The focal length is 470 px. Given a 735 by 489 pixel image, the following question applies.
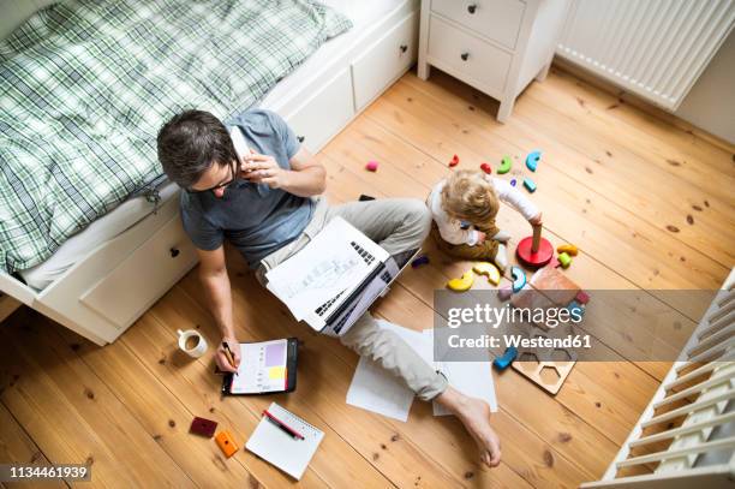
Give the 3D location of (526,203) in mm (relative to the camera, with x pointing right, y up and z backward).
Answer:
(482, 124, -1426)

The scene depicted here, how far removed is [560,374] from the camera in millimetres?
1438

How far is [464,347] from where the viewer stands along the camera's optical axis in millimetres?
1502

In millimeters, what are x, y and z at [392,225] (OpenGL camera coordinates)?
(78, 61, -1481)

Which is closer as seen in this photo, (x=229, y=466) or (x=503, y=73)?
(x=229, y=466)

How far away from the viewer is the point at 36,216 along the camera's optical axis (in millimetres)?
1187

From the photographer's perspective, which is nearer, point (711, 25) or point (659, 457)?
point (659, 457)

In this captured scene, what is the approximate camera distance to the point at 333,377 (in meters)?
1.48

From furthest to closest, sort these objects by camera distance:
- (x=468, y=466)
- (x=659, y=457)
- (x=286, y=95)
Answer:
(x=286, y=95) → (x=468, y=466) → (x=659, y=457)

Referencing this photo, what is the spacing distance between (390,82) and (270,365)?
1.31m

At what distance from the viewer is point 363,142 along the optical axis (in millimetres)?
1931

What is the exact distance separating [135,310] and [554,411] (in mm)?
1368

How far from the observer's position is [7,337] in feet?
5.28

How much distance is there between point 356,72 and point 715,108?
1.38m

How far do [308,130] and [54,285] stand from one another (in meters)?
0.97

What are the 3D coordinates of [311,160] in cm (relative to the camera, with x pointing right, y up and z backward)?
(-17, 25, -142)

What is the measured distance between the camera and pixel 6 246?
45.3 inches

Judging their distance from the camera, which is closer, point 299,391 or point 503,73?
point 299,391

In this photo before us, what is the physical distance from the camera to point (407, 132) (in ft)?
6.39

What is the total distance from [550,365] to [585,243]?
1.58 ft

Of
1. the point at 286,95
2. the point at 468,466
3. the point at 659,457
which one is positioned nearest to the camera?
the point at 659,457

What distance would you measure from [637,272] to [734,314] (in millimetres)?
397

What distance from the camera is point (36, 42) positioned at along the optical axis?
1478mm
